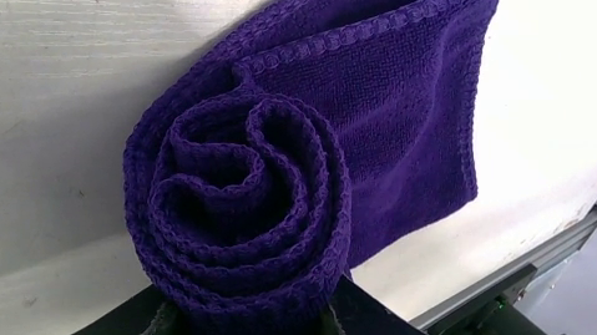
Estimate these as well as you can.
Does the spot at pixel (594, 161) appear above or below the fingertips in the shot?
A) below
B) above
B)
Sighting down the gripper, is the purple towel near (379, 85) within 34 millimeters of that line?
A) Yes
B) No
B)
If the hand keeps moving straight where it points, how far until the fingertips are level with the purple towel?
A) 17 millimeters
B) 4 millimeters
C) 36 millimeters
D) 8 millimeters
C)
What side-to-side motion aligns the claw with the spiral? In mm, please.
1 millimeter to the left
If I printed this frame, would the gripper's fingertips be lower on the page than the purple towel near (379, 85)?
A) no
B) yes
B)
